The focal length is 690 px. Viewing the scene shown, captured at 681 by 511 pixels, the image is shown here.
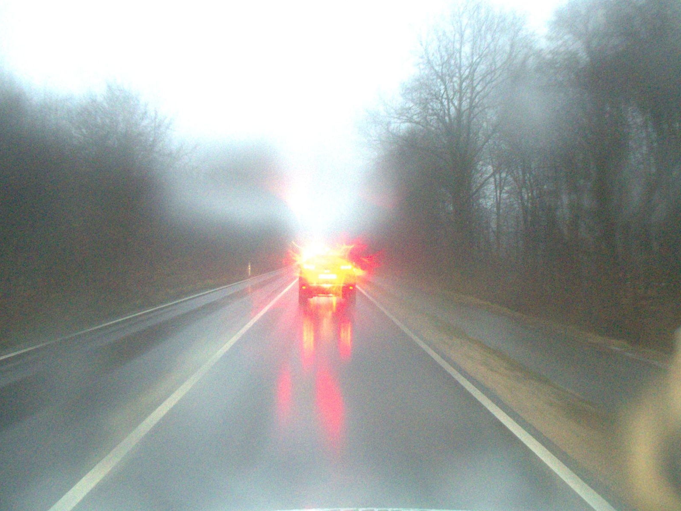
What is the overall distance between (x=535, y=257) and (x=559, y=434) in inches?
868

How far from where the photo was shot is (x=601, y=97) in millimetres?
19923

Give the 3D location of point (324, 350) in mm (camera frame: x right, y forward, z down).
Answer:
(-458, 19994, 2610)

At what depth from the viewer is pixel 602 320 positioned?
23.6 meters

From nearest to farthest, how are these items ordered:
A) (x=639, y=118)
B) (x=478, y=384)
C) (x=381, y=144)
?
(x=478, y=384)
(x=639, y=118)
(x=381, y=144)

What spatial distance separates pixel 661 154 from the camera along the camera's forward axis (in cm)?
1701

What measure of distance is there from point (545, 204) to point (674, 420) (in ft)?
84.8

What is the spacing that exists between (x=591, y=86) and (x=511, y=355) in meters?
11.2

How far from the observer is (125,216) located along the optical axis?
41.3m

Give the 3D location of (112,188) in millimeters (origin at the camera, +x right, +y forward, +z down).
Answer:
(-12606, 38322, -3533)

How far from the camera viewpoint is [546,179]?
89.0 feet

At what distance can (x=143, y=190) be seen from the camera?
46.2 meters

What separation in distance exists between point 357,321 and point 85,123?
2271cm

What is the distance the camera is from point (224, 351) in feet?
35.2

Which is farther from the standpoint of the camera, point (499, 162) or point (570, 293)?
point (499, 162)

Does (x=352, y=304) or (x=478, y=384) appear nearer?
(x=478, y=384)

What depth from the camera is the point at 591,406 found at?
7561mm

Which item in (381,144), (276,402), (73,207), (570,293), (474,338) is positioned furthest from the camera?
(381,144)

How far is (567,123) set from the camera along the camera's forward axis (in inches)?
1008

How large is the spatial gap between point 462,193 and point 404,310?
81.7ft

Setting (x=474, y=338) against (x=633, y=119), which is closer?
(x=474, y=338)

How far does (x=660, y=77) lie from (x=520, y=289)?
14895 mm

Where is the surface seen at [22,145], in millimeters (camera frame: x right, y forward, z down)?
(-12068, 26327, -3987)
